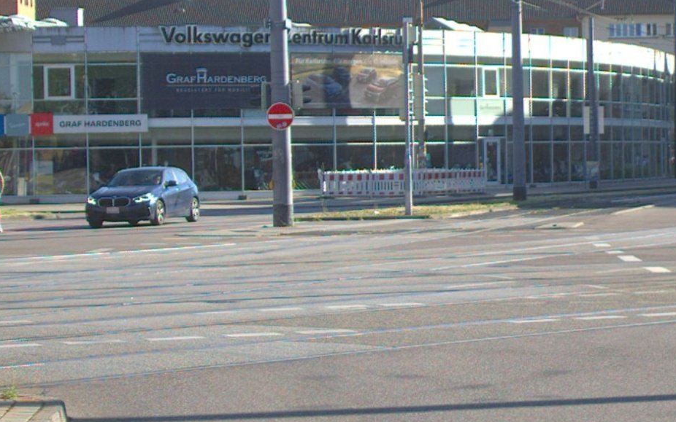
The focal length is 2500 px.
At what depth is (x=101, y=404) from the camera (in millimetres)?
15749

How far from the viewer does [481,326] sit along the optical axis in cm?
2240

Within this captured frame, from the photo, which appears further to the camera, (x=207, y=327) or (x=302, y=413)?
(x=207, y=327)

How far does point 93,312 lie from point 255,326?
2.89 meters

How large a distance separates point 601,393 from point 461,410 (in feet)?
4.83

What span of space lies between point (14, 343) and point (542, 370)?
5050mm

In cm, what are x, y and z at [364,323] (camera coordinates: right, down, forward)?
(25, 104, 2335)

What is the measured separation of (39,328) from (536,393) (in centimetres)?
740

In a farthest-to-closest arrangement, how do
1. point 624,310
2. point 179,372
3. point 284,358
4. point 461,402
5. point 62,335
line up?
point 624,310 > point 62,335 > point 284,358 > point 179,372 > point 461,402

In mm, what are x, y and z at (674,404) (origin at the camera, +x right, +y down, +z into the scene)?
(2174, 1240, 16115)

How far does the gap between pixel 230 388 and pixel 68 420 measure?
10.5ft

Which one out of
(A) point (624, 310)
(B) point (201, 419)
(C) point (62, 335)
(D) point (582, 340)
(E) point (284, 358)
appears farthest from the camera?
(A) point (624, 310)

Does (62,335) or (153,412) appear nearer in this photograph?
(153,412)

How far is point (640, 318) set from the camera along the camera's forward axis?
23.1 meters

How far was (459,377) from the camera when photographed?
706 inches

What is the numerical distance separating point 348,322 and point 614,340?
354 centimetres

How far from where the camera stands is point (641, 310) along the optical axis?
79.4ft

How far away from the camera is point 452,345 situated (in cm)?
2027

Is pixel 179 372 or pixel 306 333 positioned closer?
pixel 179 372

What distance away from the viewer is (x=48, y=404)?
14.7m

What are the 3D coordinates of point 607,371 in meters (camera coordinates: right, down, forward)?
(1.98, 1.17, 18.31)

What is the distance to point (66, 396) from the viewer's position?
16.2 meters

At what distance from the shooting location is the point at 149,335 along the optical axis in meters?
21.8
